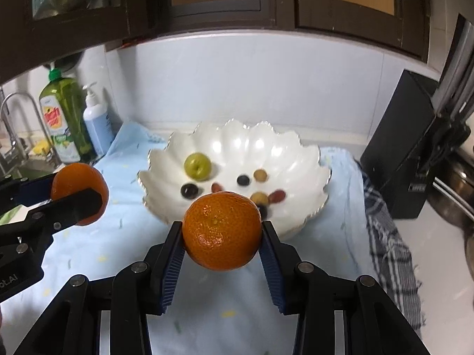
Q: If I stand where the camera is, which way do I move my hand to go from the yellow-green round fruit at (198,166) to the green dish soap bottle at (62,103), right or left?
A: left
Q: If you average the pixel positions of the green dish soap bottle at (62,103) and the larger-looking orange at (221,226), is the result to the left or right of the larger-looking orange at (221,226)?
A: left
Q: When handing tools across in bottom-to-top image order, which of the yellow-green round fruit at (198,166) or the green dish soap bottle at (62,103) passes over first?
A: the yellow-green round fruit
